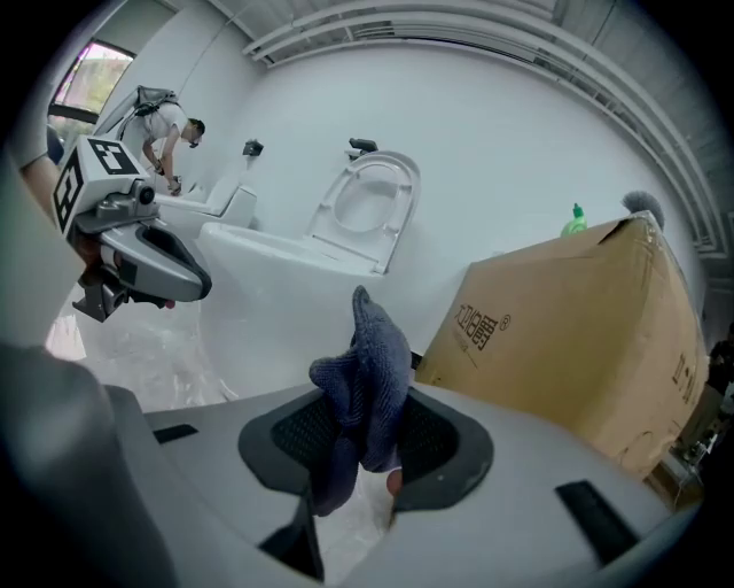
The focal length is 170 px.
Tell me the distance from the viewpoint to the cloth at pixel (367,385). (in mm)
73 millimeters.
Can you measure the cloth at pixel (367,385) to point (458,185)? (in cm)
103.8 centimeters.
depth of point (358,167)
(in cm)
63.7 centimeters.
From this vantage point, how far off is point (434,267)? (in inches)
33.1 inches.
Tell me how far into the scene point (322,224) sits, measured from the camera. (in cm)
66.1 centimeters.
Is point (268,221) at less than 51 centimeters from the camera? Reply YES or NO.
NO.
